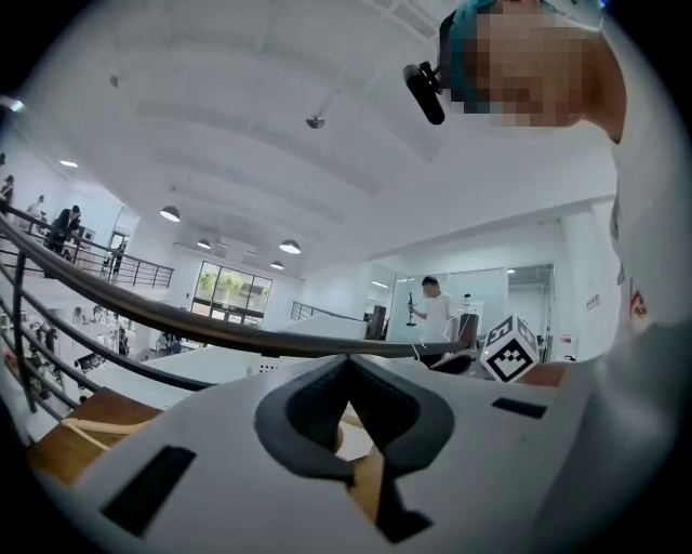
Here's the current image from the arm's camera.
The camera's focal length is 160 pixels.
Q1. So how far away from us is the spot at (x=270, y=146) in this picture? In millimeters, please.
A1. Roughly 2448 mm.

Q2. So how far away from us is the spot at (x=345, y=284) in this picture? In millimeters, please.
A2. Roughly 4040 mm.

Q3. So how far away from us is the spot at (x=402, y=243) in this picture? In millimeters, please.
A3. Roughly 2333 mm.

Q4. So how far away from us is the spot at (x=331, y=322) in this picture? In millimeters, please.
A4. Roughly 2269 mm.

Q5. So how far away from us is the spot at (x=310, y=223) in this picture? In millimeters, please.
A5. Roughly 4893 mm.

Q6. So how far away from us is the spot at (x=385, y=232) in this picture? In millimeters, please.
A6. Roughly 2772 mm.

